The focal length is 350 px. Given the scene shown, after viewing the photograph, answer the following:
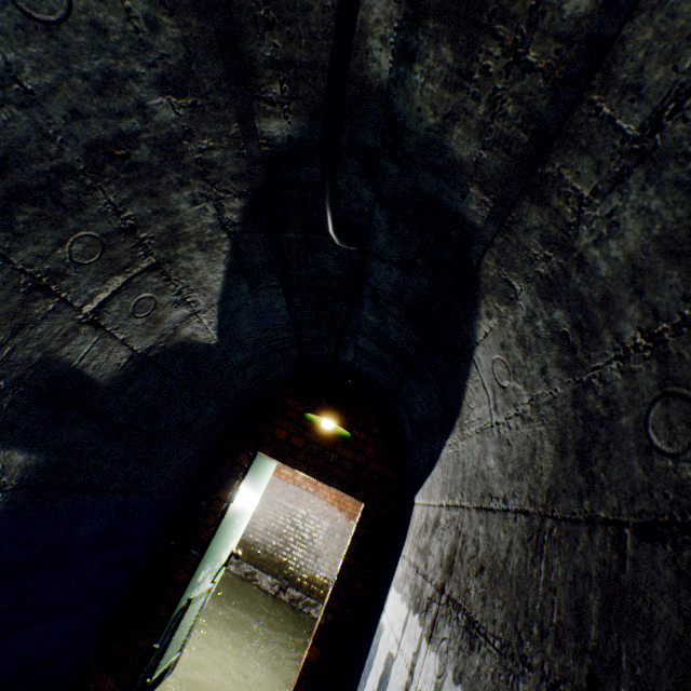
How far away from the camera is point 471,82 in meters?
0.85

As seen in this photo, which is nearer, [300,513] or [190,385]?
[190,385]

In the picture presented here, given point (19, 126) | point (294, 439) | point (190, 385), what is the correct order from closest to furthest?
point (19, 126)
point (190, 385)
point (294, 439)

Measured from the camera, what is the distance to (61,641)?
203 cm

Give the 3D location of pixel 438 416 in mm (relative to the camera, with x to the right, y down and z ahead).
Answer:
(555, 421, 2055)

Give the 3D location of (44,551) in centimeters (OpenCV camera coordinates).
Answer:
(-141, 97, 162)

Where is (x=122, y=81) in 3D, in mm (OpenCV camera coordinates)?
(-594, -703, 920)

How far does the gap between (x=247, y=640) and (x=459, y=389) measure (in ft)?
19.7

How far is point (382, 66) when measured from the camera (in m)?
0.92

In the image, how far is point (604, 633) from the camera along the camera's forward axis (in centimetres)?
64

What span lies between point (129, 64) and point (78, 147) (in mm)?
269

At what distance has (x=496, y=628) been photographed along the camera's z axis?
3.18ft

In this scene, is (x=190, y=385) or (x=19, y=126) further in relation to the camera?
(x=190, y=385)

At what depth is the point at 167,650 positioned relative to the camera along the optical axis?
2.87 meters

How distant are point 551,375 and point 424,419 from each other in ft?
4.62

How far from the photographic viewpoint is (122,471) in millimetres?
1942

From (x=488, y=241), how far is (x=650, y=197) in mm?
453

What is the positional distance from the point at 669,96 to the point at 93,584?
10.5 ft

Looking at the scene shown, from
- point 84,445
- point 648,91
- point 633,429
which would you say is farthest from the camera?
point 84,445

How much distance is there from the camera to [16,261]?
1026 millimetres

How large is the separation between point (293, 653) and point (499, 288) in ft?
22.0

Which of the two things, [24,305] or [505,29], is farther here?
[24,305]

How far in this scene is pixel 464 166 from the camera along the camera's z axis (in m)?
1.01
